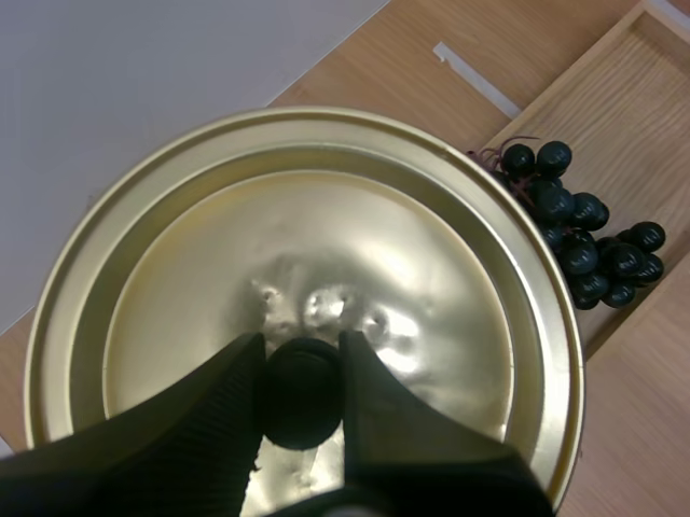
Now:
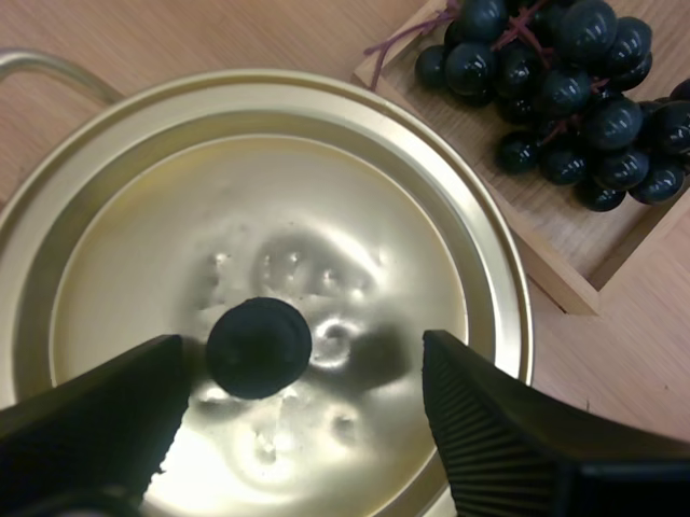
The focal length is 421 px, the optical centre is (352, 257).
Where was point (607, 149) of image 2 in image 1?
[576, 273]
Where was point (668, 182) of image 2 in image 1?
[625, 293]
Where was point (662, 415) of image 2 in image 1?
[643, 465]
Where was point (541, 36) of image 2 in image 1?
[533, 197]
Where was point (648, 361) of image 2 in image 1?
[630, 422]
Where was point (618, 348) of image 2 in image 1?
[605, 410]
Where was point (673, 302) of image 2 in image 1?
[649, 377]
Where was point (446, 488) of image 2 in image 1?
hidden
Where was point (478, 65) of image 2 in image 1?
hidden
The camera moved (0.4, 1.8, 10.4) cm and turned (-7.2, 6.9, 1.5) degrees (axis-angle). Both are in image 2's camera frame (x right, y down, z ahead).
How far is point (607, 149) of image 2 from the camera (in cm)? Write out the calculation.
Match in image 1: (576, 273)
Lens distortion: small
Without the rotation = (576, 273) rotated by (7.2, -6.9, -1.5) degrees = (515, 216)
Disparity in x = 515 − 607 = -92 px
Pixels from centre = 515 − 352 = 163 px
Depth = (focal length × move right − pixels from centre × move ahead) / disparity = (421 × 0.4 − 163 × 10.4) / (-92) = (168.4 − 1695.2) / (-92) = -1526.8 / (-92) = 16.6 cm
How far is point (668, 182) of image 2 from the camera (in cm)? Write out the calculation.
Match in image 1: (625, 293)
Lens distortion: small
Without the rotation = (625, 293) rotated by (7.2, -6.9, -1.5) degrees = (558, 233)
Disparity in x = 558 − 668 = -110 px
Pixels from centre = 558 − 352 = 206 px
Depth = (focal length × move right − pixels from centre × move ahead) / disparity = (421 × 0.4 − 206 × 10.4) / (-110) = (168.4 − 2142.4) / (-110) = -1974 / (-110) = 17.9 cm
